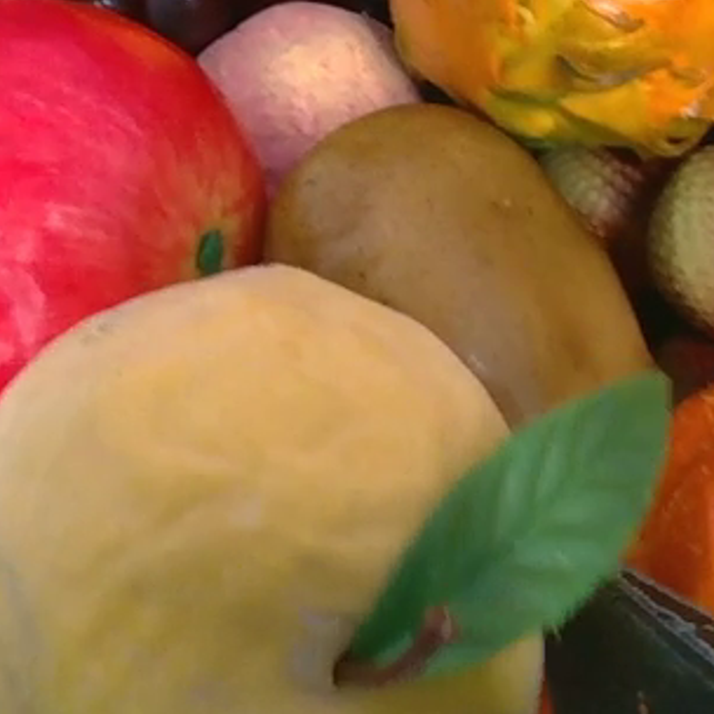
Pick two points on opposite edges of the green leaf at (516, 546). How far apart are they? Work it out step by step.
Physical span ~ 3.6 cm
Opposite edges: (386, 677), (668, 395)
Apparent span = sqrt((668 - 386)**2 + (677 - 395)**2) = 399 px
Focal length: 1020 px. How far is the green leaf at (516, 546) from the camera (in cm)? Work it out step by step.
Depth = focal length * physical span / apparent span = 1020 * 3.6 / 399 = 9.2 cm
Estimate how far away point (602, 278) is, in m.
0.170
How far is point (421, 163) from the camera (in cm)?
16.7
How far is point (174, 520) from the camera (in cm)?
9.9
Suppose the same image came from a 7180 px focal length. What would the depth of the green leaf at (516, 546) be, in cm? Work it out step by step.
Depth = focal length * physical span / apparent span = 7180 * 3.6 / 399 = 64.8 cm
